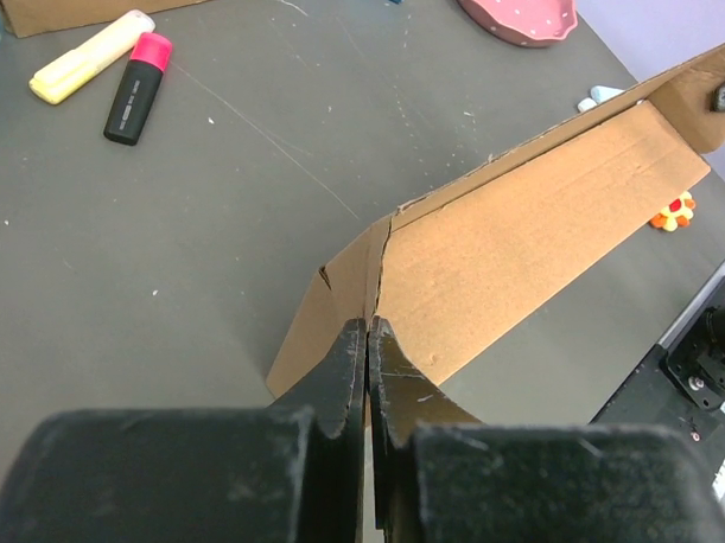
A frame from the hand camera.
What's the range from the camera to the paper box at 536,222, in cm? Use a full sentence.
The estimated depth of the paper box at 536,222 from the camera is 21.1 cm.
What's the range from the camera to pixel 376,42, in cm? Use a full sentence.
The estimated depth of pixel 376,42 from the camera is 50.1 cm.
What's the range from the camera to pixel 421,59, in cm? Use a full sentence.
The estimated depth of pixel 421,59 from the camera is 51.4 cm.
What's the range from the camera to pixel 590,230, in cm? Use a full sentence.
The estimated depth of pixel 590,230 from the camera is 21.8 cm.
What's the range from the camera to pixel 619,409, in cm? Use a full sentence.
The estimated depth of pixel 619,409 from the camera is 41.9 cm.
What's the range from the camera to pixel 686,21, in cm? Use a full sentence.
The estimated depth of pixel 686,21 from the camera is 62.1 cm.
